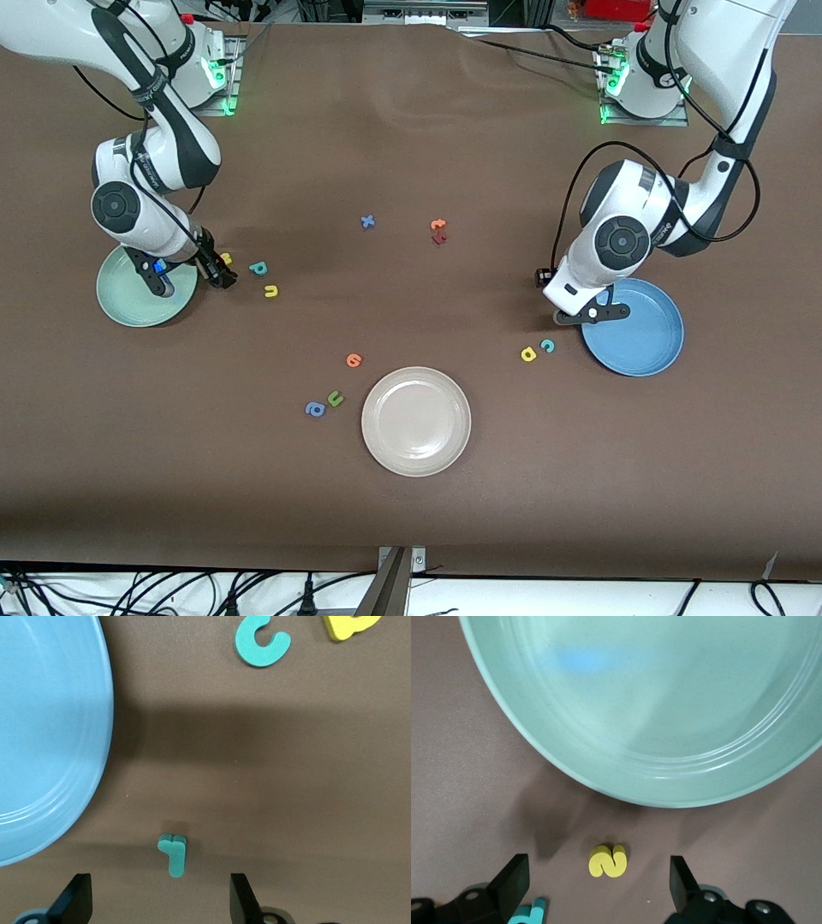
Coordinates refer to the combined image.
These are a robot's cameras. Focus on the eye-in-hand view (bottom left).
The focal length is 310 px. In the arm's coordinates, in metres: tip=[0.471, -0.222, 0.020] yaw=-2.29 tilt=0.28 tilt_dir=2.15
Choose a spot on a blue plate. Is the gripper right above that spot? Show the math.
Blue plate: pixel (73, 814)
Where the gripper would land: (165, 859)
Offset right in the picture ≈ -0.042 m
Offset up in the picture ≈ 0.042 m
Picture right, in the arm's axes = (cos(yaw), sin(yaw)) = (cos(-2.29), sin(-2.29)) = (-0.659, -0.752)
Picture up, in the arm's axes = (-sin(yaw), cos(yaw)) = (0.752, -0.659)
Move = offset right × picture right + offset up × picture up = -0.042 × (-0.659, -0.752) + 0.042 × (0.752, -0.659) = (0.059, 0.004) m
New position = tip + move = (0.471, -0.222) + (0.059, 0.004) = (0.530, -0.218) m
Length of the move = √(0.059² + 0.004²) = 0.059 m
Lined up (within 0.02 m)? 0.059 ≥ 0.02, so no
